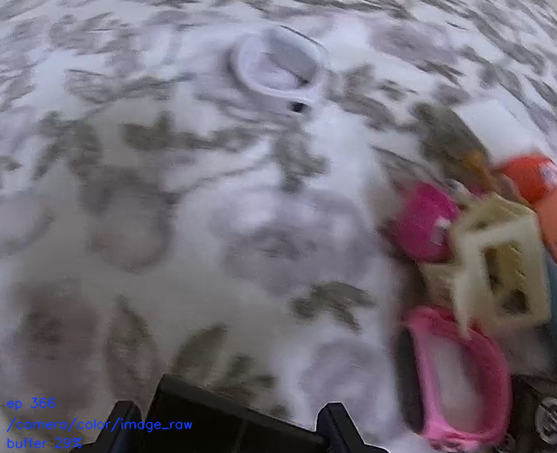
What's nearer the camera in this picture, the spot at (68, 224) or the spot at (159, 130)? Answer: Going with the spot at (68, 224).
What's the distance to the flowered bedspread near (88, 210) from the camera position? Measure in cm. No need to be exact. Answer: The depth is 19 centimeters.
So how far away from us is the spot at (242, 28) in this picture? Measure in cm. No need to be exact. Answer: The spot at (242, 28) sits about 26 centimeters away.
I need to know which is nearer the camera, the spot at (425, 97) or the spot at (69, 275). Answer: It looks like the spot at (69, 275) is nearer.
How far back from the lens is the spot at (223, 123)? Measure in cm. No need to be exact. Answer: Roughly 21 centimeters from the viewpoint.
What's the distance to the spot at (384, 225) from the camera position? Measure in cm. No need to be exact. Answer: 19 centimeters, roughly.
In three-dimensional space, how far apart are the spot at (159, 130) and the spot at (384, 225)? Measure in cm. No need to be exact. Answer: Estimated: 13 centimeters.
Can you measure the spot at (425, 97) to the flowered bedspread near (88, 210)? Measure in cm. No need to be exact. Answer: The distance is about 21 centimeters.
